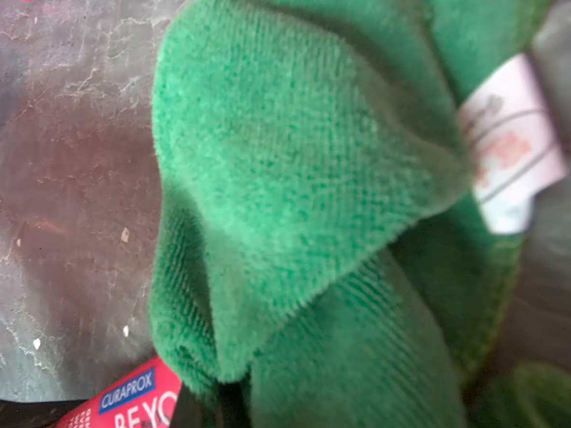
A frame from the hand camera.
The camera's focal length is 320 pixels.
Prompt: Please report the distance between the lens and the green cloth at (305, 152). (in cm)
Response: ~7.2 cm

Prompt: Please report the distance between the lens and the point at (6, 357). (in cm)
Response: ~20.9 cm

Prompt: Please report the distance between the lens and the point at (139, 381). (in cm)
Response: ~11.3 cm

